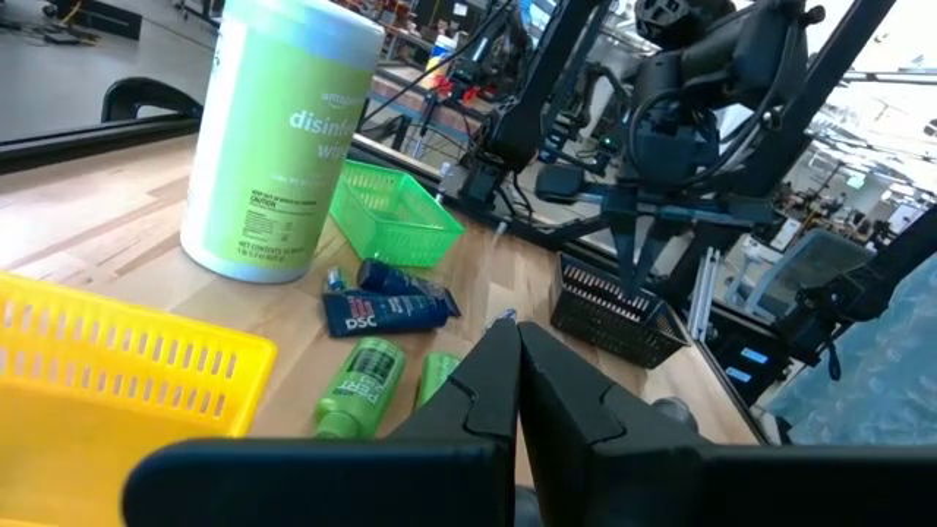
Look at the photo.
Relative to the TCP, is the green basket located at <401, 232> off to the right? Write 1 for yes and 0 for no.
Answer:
0
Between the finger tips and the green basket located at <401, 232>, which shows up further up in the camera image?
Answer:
The green basket located at <401, 232>.
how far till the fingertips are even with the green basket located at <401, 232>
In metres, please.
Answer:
Roughly 0.372 metres.
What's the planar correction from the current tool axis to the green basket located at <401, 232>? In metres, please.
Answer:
0.082 metres left; 0.075 metres down.
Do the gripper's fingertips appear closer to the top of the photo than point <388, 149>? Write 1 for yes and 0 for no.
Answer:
0.
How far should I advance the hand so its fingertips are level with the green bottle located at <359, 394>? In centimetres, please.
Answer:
Roughly 15.3 centimetres.
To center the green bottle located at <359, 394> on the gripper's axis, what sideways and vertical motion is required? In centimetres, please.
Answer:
8.0 centimetres left; 11.9 centimetres down.
